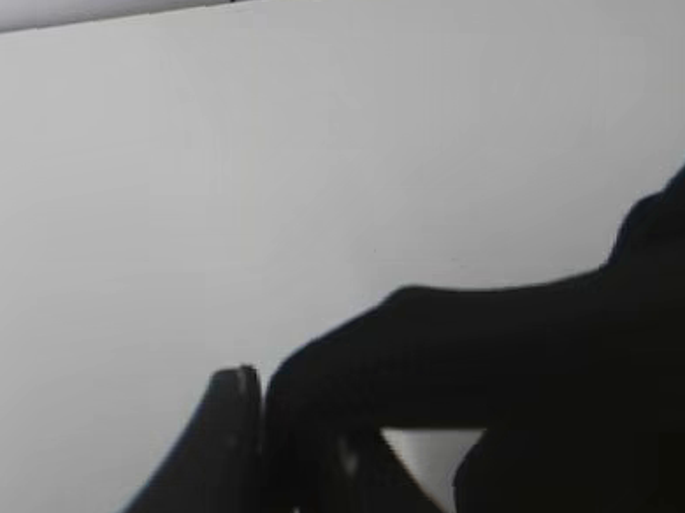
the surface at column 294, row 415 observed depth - 10 cm.
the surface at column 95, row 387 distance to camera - 30 cm.
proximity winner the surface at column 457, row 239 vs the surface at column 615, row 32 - The surface at column 457, row 239.
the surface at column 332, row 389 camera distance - 10 cm.
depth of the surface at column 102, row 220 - 35 cm.
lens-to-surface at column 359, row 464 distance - 9 cm.
